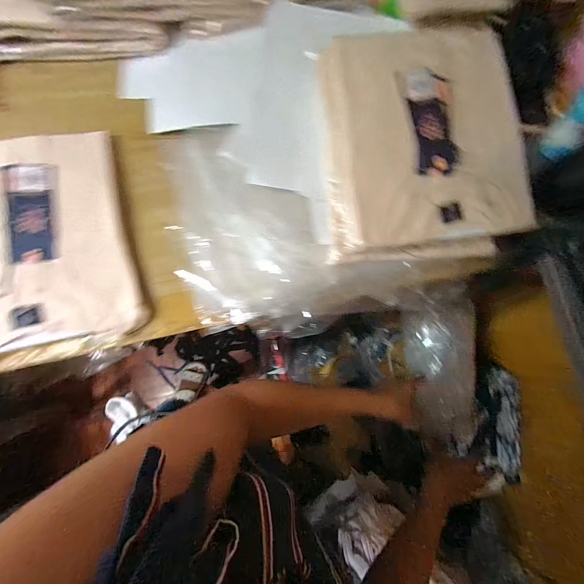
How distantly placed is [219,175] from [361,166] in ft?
0.591

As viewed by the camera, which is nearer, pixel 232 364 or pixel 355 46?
pixel 355 46

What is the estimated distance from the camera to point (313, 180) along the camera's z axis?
362 millimetres

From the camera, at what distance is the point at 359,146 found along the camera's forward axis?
320mm

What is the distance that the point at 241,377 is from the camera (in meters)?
1.187

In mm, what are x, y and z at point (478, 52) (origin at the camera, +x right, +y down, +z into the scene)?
(223, -286, 335)

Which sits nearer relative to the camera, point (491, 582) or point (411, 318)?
point (411, 318)

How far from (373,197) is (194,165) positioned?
0.749ft

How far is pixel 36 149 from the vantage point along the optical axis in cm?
34.1

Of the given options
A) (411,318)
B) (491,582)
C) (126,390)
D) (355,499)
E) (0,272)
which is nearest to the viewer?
(0,272)

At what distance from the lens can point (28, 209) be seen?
0.326 meters

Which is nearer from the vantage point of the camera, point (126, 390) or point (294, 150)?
point (294, 150)

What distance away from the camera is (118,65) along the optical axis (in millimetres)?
391

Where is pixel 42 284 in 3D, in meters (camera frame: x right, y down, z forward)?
(-0.284, -0.009, 0.320)

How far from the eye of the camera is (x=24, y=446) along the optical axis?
0.887 m

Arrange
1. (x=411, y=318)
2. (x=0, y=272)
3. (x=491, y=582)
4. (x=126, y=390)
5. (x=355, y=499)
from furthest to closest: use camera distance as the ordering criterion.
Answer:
(x=126, y=390) → (x=491, y=582) → (x=411, y=318) → (x=355, y=499) → (x=0, y=272)

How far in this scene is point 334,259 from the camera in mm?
340

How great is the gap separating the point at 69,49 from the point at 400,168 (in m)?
0.479

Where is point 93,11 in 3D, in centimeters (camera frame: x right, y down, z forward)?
(-24.1, -34.1, 34.2)

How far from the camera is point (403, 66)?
329 millimetres

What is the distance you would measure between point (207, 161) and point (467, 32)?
0.360 meters

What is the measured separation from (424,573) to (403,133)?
1.800 ft

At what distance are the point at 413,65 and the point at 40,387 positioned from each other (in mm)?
1305
